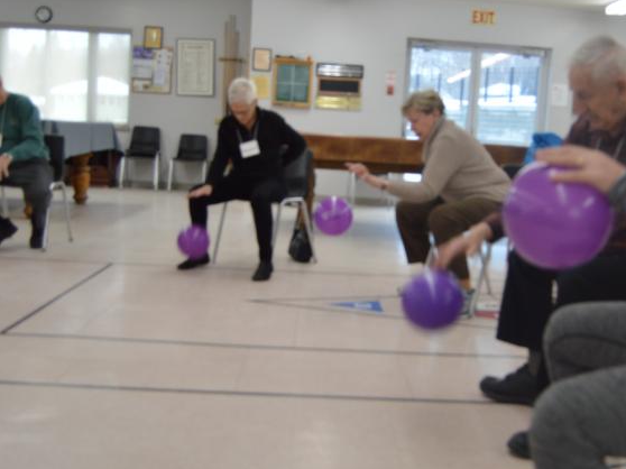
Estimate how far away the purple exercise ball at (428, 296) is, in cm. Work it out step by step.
Endpoints: (400, 300), (464, 300)
Real size ~ 16.7 cm
Size in pixels = 464 - 400 = 64 px
Focal length ~ 720 px
Depth = focal length * real size / size in pixels = 720 * 16.7 / 64 = 187.9 cm
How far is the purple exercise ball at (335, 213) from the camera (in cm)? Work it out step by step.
Endpoints: (312, 215), (353, 215)
Real size ~ 23.6 cm
Size in pixels = 353 - 312 = 41 px
Depth = focal length * real size / size in pixels = 720 * 23.6 / 41 = 414.4 cm
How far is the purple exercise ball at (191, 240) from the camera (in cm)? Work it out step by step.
Endpoints: (192, 224), (193, 259)
Real size ~ 20.8 cm
Size in pixels = sqrt((193 - 192)**2 + (259 - 224)**2) = 35 px
Depth = focal length * real size / size in pixels = 720 * 20.8 / 35 = 427.9 cm
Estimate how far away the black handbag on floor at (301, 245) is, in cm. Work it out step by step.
Endpoints: (301, 227), (301, 263)
Real size ~ 24.4 cm
Size in pixels = 263 - 227 = 36 px
Depth = focal length * real size / size in pixels = 720 * 24.4 / 36 = 488.0 cm
